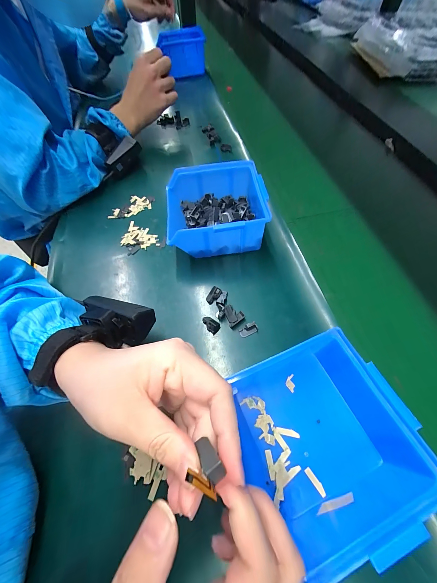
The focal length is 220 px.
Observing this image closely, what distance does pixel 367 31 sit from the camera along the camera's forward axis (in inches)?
28.83

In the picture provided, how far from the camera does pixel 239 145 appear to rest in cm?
46.0

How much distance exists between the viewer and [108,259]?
1.074ft

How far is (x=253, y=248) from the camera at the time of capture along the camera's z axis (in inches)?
12.27

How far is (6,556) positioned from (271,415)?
223mm

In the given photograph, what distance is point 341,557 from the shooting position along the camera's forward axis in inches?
5.06

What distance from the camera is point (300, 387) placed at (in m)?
0.226

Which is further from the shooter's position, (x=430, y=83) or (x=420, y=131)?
(x=420, y=131)

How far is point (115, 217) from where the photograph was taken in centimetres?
36.7

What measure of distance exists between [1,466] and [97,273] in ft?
0.715

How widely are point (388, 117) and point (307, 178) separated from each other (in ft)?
0.982

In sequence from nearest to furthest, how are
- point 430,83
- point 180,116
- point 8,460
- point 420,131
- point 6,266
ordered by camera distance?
point 8,460
point 6,266
point 180,116
point 430,83
point 420,131

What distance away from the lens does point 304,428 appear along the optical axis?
0.209 metres

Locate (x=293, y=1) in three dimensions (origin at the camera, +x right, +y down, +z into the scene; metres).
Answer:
(0.463, -1.781, 1.345)

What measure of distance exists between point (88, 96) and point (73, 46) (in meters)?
0.136

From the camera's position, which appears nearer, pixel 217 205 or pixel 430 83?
pixel 217 205

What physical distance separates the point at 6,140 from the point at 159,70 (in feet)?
1.022

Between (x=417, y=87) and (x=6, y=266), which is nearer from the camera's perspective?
(x=6, y=266)

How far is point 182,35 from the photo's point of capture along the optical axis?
58.5 centimetres

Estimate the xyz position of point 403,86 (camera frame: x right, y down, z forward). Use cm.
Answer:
(55.0, -60.9, 65.0)

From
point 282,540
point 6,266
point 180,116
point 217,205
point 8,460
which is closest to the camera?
point 282,540

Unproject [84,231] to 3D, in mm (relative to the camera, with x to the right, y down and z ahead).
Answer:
(-223, -100, 363)

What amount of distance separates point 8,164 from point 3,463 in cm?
36.9
